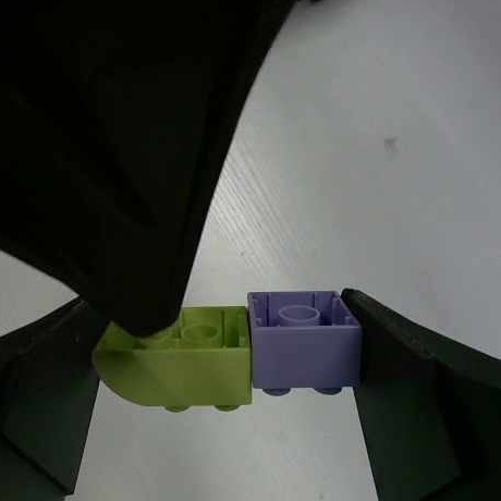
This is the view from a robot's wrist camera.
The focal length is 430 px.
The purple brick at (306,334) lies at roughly 4.8 in from the camera.
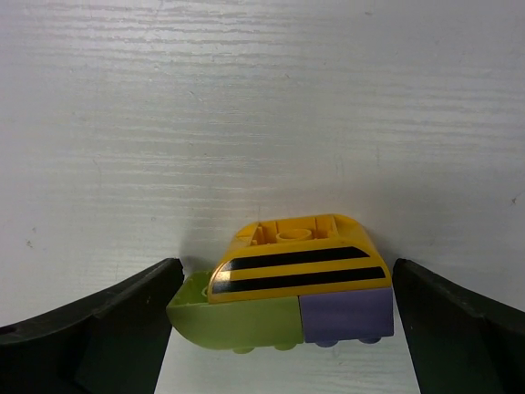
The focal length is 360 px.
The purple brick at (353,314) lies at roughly 4.8 in from the camera.
